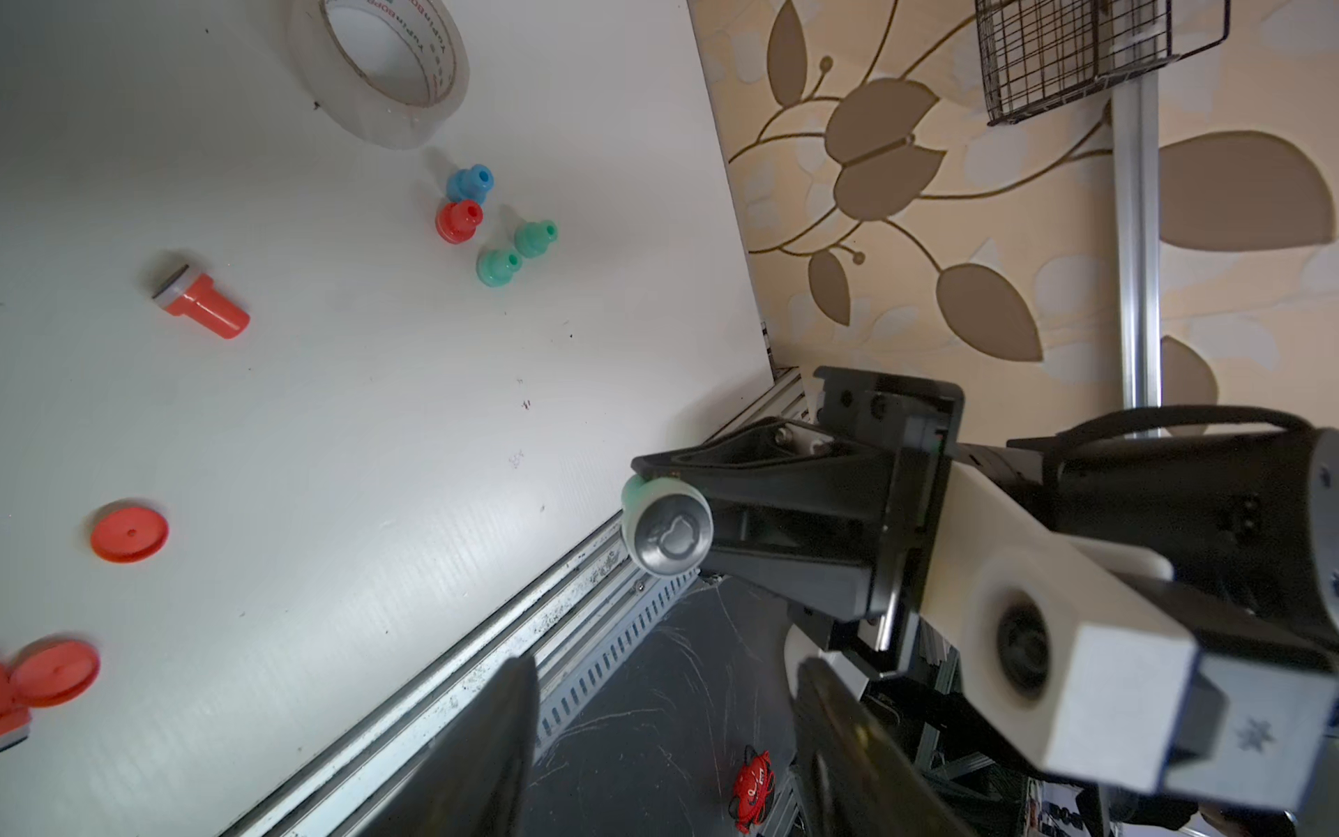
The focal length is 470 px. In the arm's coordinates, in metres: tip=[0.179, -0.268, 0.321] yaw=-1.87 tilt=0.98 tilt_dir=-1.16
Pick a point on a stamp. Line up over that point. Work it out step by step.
Stamp: pixel (667, 532)
Going straight down, the gripper lands at: (306, 539)
Gap right in the picture ≈ 0.027 m
Gap up in the picture ≈ 0.024 m
Picture right, in the arm's axes = (cos(yaw), sin(yaw)) = (cos(-1.87), sin(-1.87)) = (-0.295, -0.956)
Picture up, in the arm's axes = (-sin(yaw), cos(yaw)) = (0.956, -0.295)
Move = gap right × picture right + gap up × picture up = 0.027 × (-0.295, -0.956) + 0.024 × (0.956, -0.295) = (0.015, -0.033) m
Goal = tip + move = (0.179, -0.268) + (0.015, -0.033) = (0.194, -0.301) m
Length of the move = √(0.015² + (-0.033)²) = 0.036 m
Lined up before moving (within 0.02 m)? 0.036 ≥ 0.02, so no
